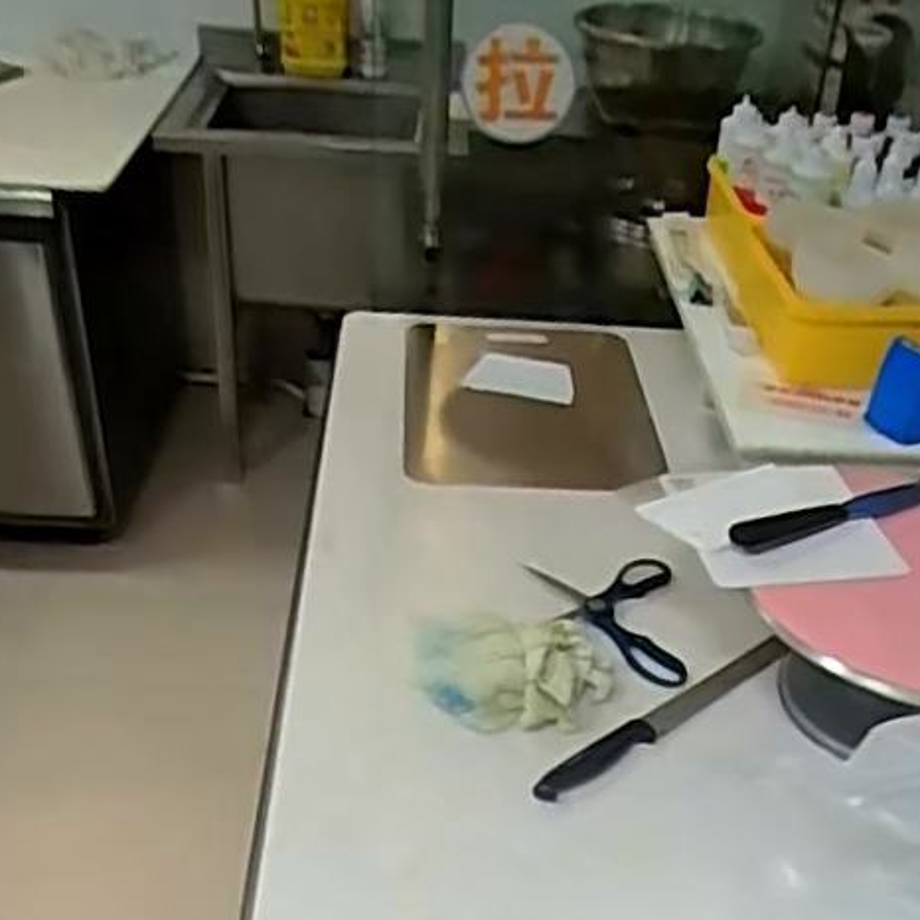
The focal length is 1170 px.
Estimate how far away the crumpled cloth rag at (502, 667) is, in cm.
99.7
